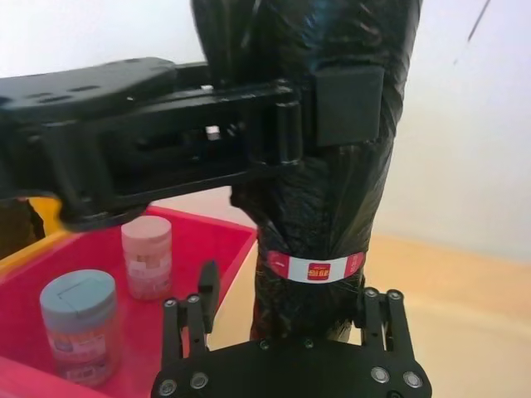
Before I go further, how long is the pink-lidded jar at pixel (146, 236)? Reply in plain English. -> That's around 90 millimeters.
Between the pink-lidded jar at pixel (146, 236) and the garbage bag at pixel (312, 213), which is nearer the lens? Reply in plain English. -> The garbage bag.
